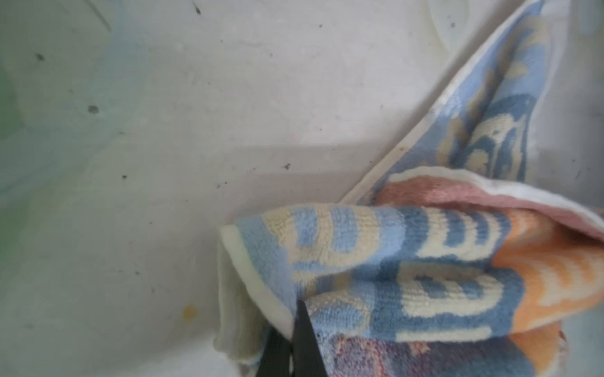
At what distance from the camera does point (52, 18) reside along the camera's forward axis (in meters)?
0.07

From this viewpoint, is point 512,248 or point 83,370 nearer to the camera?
point 83,370

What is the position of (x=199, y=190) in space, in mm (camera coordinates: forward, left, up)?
(89, 41, -1)

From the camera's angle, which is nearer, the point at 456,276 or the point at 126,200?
the point at 126,200

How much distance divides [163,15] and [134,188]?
60 millimetres

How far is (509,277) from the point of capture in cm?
10.7

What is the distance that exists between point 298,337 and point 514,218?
0.11 m

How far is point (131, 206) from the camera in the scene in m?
0.08

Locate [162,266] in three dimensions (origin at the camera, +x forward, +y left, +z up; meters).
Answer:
(0.086, 0.054, -0.028)

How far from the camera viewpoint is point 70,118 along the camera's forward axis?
0.07 meters

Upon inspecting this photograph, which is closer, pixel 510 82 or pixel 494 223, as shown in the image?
pixel 494 223

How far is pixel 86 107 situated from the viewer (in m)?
0.07

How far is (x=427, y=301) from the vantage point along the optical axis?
10.0 centimetres

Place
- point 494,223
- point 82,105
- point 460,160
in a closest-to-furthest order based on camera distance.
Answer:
point 82,105
point 494,223
point 460,160

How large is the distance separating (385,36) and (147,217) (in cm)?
13.4

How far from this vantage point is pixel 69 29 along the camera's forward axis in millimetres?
71

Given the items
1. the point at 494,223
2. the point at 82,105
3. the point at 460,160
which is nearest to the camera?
the point at 82,105

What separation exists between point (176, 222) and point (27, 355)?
6.0cm

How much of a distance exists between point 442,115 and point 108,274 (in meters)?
0.17

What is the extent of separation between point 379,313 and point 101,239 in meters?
0.11

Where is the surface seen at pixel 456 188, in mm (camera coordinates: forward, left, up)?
(104, -68, 0)

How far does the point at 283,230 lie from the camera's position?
0.08 m

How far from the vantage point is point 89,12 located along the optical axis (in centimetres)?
7.3
